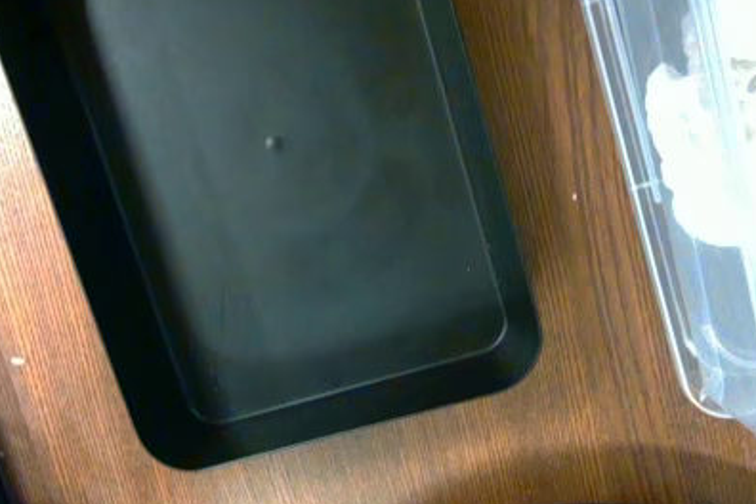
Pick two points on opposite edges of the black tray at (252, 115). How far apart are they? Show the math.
True size ≈ 19.6 cm
Edge pixels: (65, 232), (480, 120)
Size in the image = √((480 - 65)² + (232 - 120)²) = 430 px
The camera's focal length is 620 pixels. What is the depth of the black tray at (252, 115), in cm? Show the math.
Depth = focal length × true size / size in the image = 620 × 19.6 / 430 = 28.3 cm
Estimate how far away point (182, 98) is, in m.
0.296
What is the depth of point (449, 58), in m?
0.284
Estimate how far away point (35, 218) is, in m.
0.312
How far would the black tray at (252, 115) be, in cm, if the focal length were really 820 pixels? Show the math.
Depth = focal length × true size / size in the image = 820 × 19.6 / 430 = 37.4 cm
